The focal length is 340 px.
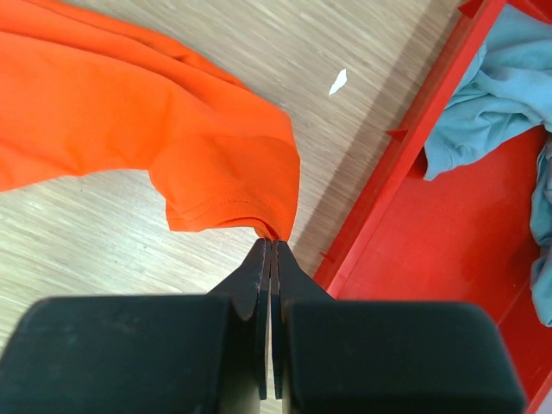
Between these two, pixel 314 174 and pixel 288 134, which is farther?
pixel 314 174

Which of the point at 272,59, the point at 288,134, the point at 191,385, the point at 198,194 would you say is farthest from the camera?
the point at 272,59

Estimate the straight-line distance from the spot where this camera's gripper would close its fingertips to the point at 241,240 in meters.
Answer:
0.207

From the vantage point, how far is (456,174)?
14.99 inches

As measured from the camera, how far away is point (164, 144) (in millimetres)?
282

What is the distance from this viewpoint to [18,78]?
0.271 m

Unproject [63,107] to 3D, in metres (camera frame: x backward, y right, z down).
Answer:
(-0.279, -0.179, -0.083)

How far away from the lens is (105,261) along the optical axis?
0.332 meters

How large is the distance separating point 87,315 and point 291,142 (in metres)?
0.279

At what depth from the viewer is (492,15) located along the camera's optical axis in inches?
10.94

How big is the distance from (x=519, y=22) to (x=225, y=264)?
1.272ft

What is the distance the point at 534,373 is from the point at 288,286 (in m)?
0.436

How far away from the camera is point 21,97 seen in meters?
0.275

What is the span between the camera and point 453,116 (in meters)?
0.311

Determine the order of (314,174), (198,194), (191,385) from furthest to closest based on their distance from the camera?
(314,174) > (198,194) > (191,385)

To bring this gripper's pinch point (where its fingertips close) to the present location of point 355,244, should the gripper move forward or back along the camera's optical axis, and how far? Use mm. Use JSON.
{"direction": "forward", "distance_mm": 142}

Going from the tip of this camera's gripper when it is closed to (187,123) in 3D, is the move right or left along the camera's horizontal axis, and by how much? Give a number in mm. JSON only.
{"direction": "left", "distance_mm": 70}

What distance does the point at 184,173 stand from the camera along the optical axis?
0.254m

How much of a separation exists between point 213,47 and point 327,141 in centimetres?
14.3

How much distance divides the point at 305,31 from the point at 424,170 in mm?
193

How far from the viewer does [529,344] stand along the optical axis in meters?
0.392

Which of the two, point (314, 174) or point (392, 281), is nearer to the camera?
point (314, 174)

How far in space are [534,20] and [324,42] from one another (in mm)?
217

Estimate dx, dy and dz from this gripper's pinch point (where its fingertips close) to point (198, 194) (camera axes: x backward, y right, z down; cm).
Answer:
(-9.1, -5.3, -2.7)

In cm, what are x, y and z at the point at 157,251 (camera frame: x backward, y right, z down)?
(-33.9, -12.1, 4.5)

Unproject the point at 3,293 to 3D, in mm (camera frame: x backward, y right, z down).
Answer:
(-320, -262, 83)

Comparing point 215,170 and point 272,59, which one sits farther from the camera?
point 272,59
